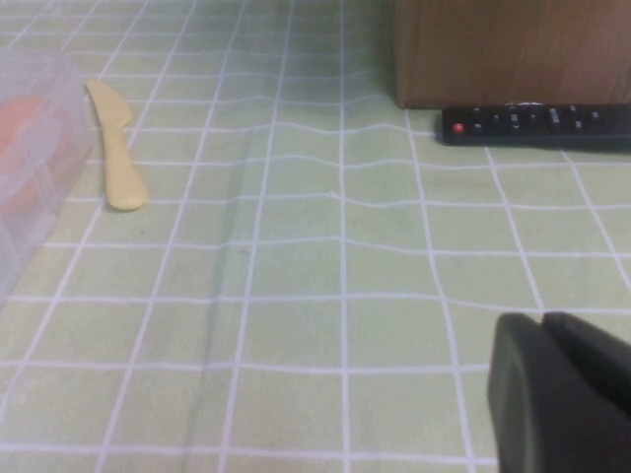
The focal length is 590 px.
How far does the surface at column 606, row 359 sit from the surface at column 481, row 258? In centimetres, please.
About 21.9 centimetres, straight-line.
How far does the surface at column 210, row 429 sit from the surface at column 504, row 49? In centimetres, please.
About 29.3 centimetres, straight-line.
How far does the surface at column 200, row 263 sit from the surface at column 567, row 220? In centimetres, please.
About 20.0 centimetres, straight-line.
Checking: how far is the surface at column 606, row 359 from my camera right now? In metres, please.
0.093 metres from the camera.
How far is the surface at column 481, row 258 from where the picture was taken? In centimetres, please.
About 30.8 centimetres from the camera.
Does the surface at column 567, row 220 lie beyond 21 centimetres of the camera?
yes
